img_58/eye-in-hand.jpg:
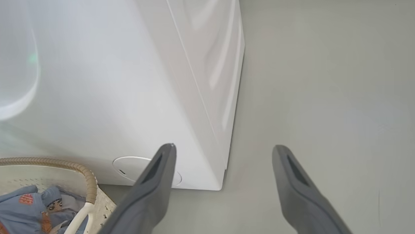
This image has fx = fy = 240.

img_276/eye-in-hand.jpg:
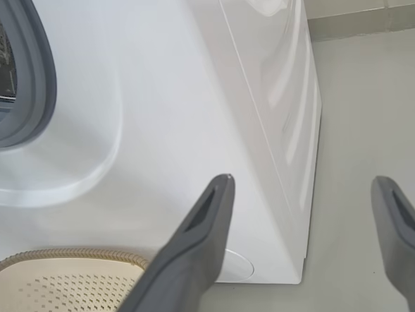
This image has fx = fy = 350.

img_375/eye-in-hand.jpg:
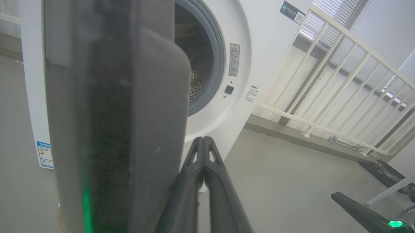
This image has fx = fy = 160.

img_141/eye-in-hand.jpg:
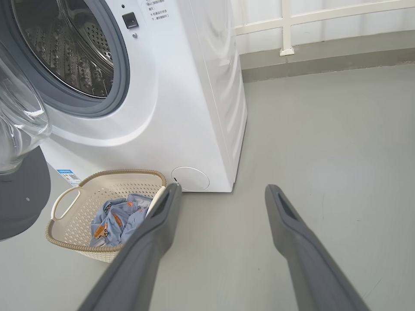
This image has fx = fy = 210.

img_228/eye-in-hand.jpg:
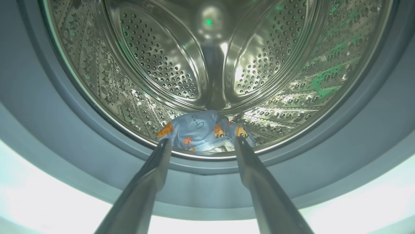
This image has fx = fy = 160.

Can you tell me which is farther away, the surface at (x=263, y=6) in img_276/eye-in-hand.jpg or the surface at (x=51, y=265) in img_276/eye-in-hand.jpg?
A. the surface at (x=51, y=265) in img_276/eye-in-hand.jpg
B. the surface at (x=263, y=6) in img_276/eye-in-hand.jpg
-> A
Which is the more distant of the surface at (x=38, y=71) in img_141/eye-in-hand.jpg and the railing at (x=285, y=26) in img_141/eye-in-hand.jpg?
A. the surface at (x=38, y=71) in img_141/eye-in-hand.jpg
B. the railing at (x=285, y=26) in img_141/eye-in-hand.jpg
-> B
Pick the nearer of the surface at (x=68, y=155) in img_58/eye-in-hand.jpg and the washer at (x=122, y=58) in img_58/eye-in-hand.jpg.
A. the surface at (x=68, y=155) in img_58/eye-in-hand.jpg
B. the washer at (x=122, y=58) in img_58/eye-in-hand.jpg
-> B
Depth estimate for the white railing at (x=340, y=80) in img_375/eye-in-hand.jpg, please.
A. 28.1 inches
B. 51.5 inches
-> B
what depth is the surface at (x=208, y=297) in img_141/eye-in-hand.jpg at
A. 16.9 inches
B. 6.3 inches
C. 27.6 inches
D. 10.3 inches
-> A
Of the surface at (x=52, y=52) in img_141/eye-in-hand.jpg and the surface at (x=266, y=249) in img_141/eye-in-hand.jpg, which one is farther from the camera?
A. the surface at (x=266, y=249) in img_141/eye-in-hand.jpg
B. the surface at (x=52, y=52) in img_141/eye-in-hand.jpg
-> B
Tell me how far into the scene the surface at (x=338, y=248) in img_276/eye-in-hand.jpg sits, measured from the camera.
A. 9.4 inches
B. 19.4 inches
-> B
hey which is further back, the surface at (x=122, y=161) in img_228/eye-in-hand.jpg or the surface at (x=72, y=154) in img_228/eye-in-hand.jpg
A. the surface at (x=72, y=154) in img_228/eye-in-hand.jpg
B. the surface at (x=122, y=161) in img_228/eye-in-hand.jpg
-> B
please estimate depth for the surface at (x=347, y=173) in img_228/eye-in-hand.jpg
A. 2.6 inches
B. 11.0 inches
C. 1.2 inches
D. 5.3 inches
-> D
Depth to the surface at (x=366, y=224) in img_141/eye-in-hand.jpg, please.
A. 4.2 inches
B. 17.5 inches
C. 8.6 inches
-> B
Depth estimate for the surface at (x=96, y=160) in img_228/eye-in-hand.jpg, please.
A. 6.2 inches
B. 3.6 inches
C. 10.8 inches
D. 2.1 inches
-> A
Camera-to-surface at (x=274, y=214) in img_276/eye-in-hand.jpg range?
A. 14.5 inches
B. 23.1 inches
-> A
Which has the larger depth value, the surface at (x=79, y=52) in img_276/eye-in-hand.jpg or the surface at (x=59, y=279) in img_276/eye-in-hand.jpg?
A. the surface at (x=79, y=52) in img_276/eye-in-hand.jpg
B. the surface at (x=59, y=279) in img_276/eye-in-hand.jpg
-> B
